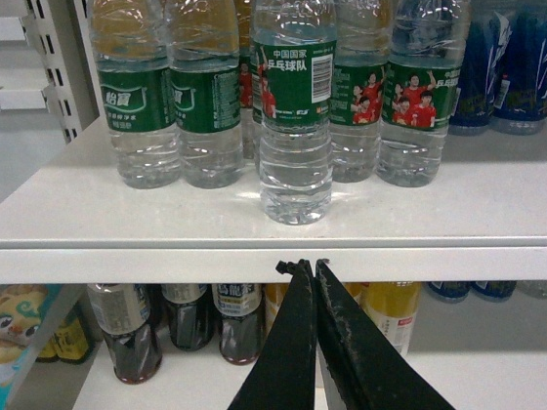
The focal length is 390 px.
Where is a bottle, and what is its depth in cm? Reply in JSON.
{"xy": [431, 29], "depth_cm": 31.4}
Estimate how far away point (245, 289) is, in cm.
47.1
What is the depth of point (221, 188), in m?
0.38
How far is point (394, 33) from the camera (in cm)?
33.1
